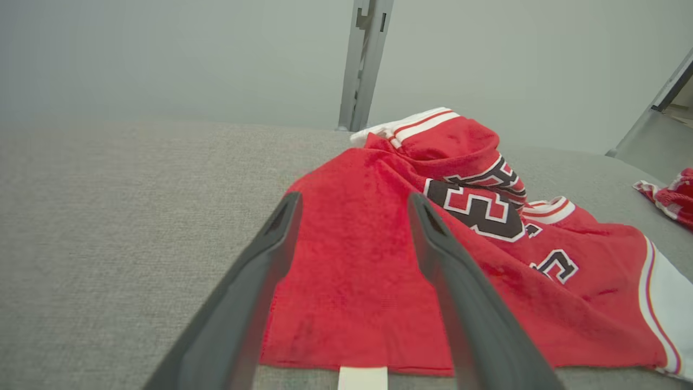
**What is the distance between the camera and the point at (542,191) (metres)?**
Approximately 0.316 m

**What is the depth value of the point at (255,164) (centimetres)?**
Approximately 27.3 cm

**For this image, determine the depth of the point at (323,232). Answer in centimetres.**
Approximately 18.0 cm

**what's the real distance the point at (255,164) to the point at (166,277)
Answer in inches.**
Approximately 5.4 in

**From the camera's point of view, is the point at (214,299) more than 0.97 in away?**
Yes

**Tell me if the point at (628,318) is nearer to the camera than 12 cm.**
No

